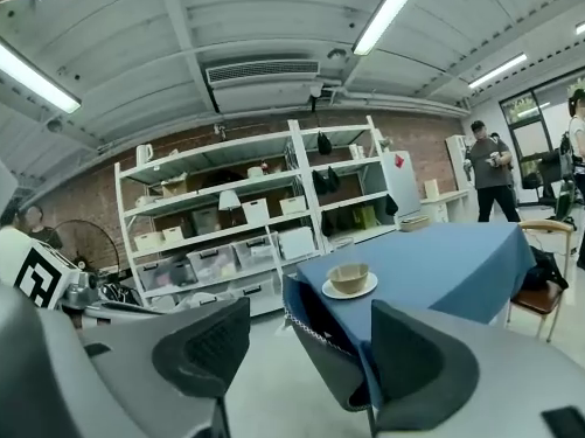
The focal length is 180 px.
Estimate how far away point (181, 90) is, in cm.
168.0
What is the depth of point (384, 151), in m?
2.39
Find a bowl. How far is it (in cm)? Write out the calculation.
Location: (347, 279)
Edge pixels: (329, 279), (366, 279)
Span in pixels = 366 - 329 = 37 px
Real span: about 9.6 cm
Distance = focal length * real span / span in pixels = 180 * 9.6 / 37 = 46.7 cm
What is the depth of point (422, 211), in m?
2.35
